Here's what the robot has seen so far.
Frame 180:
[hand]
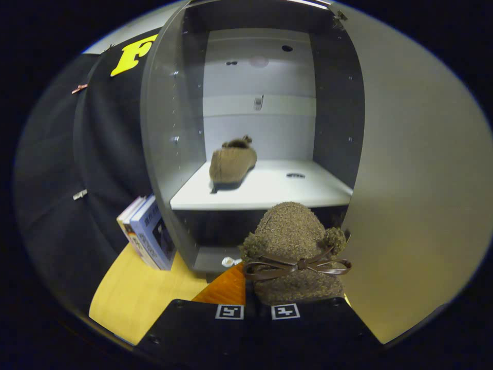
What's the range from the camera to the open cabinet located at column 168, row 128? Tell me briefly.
Roughly 26.2 cm.
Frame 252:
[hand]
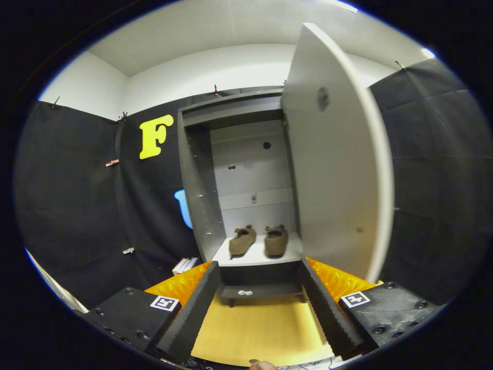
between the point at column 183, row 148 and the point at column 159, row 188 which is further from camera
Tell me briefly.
The farther one is the point at column 159, row 188.
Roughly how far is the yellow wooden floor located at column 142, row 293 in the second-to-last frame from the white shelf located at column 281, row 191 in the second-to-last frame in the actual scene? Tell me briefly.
They're about 52.3 cm apart.
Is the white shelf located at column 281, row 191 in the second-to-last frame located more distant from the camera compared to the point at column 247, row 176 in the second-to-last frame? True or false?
False.
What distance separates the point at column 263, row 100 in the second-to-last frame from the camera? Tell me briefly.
Maybe 44.2 cm.
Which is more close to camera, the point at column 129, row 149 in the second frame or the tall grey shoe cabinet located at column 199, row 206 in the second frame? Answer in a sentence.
The tall grey shoe cabinet located at column 199, row 206 in the second frame is closer.
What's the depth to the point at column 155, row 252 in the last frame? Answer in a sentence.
The point at column 155, row 252 in the last frame sits about 88.5 cm away.
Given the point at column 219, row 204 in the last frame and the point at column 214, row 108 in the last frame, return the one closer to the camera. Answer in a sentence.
Pretty sure it's the point at column 214, row 108 in the last frame.
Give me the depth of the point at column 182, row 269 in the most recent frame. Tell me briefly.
Depth: 61.3 cm.
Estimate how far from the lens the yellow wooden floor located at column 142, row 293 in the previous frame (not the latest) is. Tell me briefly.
Close to 32.6 cm.
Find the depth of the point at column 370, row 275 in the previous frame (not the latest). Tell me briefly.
19.7 cm from the camera.
